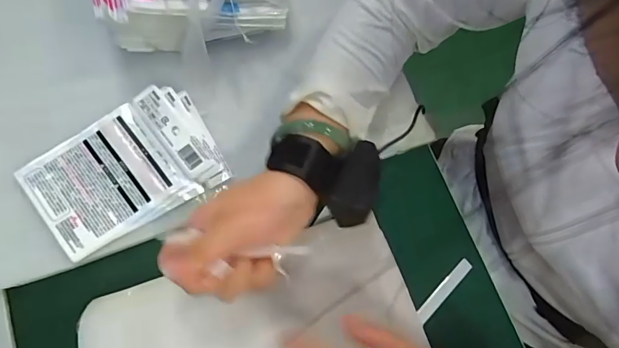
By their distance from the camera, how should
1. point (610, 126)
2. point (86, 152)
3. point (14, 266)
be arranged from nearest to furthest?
point (610, 126), point (14, 266), point (86, 152)

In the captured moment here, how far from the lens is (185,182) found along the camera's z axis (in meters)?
0.369

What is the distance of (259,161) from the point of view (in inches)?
15.02

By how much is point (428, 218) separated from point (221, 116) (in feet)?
0.722

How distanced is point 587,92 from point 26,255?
43.7 cm

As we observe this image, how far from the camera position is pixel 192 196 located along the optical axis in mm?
369

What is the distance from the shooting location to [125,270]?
14.37 inches

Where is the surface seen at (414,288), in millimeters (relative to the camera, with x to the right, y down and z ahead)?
(95, 103, 373)

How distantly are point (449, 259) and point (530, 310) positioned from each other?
12.4cm

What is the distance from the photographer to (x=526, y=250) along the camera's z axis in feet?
1.256

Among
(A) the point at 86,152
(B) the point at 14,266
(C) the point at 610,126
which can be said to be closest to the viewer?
(C) the point at 610,126

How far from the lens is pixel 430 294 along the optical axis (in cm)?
37.1

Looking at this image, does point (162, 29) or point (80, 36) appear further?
point (80, 36)

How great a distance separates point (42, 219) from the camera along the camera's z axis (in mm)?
349

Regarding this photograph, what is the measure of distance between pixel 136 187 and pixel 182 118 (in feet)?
0.247

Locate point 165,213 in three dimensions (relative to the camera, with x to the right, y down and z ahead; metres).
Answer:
(-0.126, 0.035, 0.363)

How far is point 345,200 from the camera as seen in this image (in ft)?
0.986

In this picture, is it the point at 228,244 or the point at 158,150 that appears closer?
the point at 228,244

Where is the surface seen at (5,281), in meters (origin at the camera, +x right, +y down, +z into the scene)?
(-0.243, 0.086, 0.331)

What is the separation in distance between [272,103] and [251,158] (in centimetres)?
5.8

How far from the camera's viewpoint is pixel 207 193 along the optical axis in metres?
0.373

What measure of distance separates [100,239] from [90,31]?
208 millimetres
